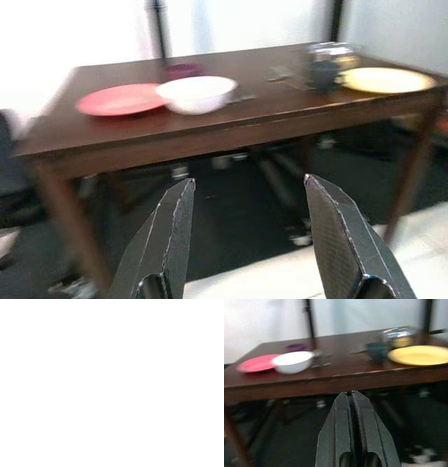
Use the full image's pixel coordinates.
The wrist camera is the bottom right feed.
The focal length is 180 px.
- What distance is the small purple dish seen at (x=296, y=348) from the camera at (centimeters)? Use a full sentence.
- In camera coordinates, the small purple dish seen at (x=296, y=348) has a depth of 74.1 centimeters.
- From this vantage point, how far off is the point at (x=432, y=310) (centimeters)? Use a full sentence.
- Looking through the camera, the point at (x=432, y=310) is about 112.7 centimeters away.
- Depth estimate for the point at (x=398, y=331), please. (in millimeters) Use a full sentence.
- The point at (x=398, y=331) appears at a camera distance of 742 millimeters.
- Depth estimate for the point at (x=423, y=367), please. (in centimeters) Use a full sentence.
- From the lens, the point at (x=423, y=367) is about 54.1 centimeters away.
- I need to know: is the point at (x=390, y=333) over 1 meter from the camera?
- no
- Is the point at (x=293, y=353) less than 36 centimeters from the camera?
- no
